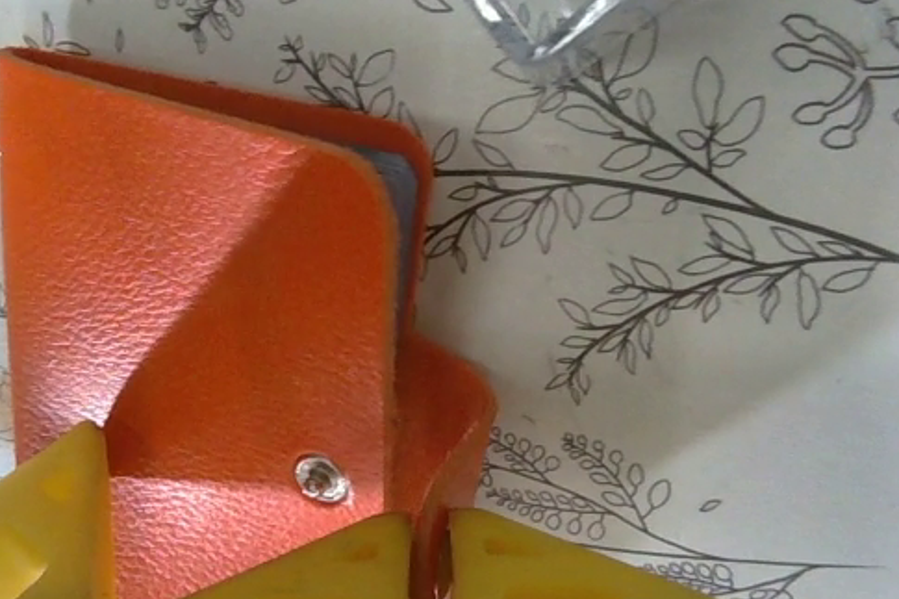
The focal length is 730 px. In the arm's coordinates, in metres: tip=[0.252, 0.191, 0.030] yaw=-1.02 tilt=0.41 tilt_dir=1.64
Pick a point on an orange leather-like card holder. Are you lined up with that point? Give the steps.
Orange leather-like card holder: at (212, 251)
Going straight down, the gripper lands at: (466, 484)
Offset right in the picture ≈ -0.030 m
Offset up in the picture ≈ 0.037 m
Picture right, in the arm's axes = (cos(yaw), sin(yaw)) = (cos(-1.02), sin(-1.02)) = (0.523, -0.852)
Picture up, in the arm's axes = (-sin(yaw), cos(yaw)) = (0.852, 0.523)
Move = offset right · picture right + offset up · picture up = -0.030 · (0.523, -0.852) + 0.037 · (0.852, 0.523) = (0.016, 0.045) m
Goal = tip + move = (0.252, 0.191) + (0.016, 0.045) = (0.268, 0.236) m
Length of the move = √(0.016² + 0.045²) = 0.048 m
Lined up (within 0.02 m)? 0.048 ≥ 0.02, so no
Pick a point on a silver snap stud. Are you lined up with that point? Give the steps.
Silver snap stud: at (323, 483)
Going straight down, the gripper lands at: (466, 484)
Offset right in the picture ≈ -0.018 m
Offset up in the picture ≈ 0.004 m
Picture right, in the arm's axes = (cos(yaw), sin(yaw)) = (cos(-1.02), sin(-1.02)) = (0.523, -0.852)
Picture up, in the arm's axes = (-sin(yaw), cos(yaw)) = (0.852, 0.523)
Move = offset right · picture right + offset up · picture up = -0.018 · (0.523, -0.852) + 0.004 · (0.852, 0.523) = (-0.006, 0.017) m
Goal = tip + move = (0.252, 0.191) + (-0.006, 0.017) = (0.246, 0.208) m
Length of the move = √((-0.006)² + 0.017²) = 0.018 m
Lined up (within 0.02 m)? 0.018 < 0.02, so yes
